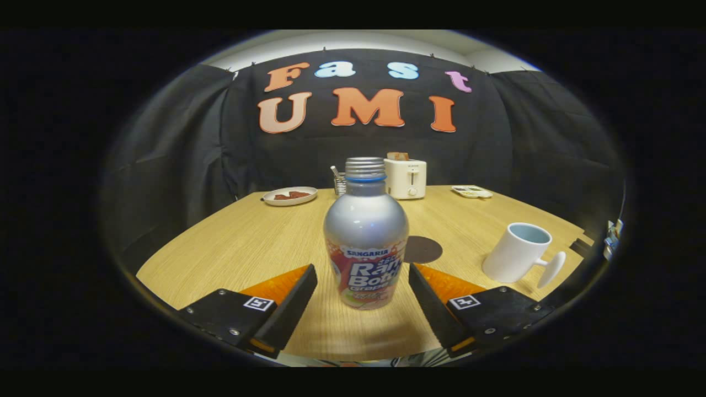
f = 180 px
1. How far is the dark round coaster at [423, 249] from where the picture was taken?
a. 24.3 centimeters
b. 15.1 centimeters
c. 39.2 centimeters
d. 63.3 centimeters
a
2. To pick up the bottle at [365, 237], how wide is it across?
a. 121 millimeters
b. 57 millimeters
b
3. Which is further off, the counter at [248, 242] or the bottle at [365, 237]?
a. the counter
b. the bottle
a
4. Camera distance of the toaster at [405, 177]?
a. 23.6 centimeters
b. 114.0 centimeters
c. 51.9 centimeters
c
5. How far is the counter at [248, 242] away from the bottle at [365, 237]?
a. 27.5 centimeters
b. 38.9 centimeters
a
